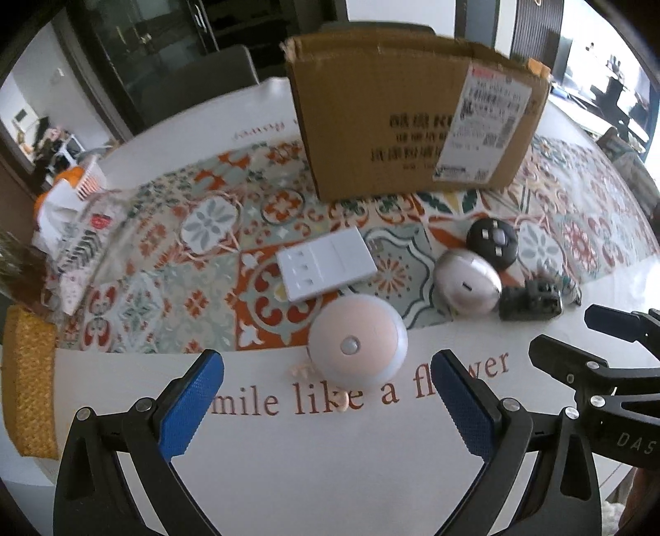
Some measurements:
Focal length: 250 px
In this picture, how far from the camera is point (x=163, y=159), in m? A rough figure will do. 0.37 metres
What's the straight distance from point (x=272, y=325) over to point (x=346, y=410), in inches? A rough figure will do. 4 inches
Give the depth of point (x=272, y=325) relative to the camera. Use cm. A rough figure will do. 21 centimetres
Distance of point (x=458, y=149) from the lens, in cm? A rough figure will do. 19 centimetres
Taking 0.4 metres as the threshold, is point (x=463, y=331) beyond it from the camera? no
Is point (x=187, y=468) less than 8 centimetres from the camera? no
